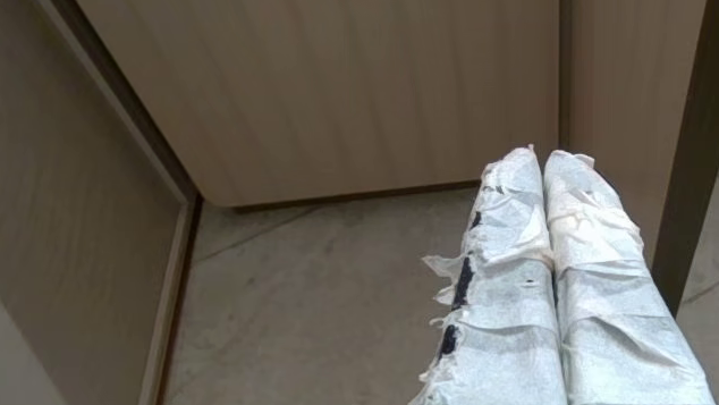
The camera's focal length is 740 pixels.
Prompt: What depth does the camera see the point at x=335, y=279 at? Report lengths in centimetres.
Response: 89.0

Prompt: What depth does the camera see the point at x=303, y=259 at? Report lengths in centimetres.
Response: 91.6

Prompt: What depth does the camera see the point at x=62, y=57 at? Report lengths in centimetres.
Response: 74.5

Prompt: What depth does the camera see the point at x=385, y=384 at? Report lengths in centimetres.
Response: 79.6

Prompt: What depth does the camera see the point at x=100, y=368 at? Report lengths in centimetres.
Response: 74.8

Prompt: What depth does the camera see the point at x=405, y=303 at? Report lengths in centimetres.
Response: 85.0

